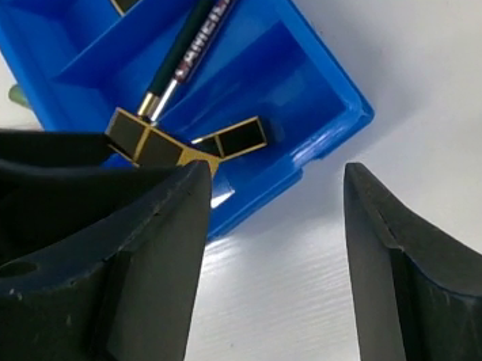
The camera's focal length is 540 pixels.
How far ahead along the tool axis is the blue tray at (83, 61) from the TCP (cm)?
21.1 cm
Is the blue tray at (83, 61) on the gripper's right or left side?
Left
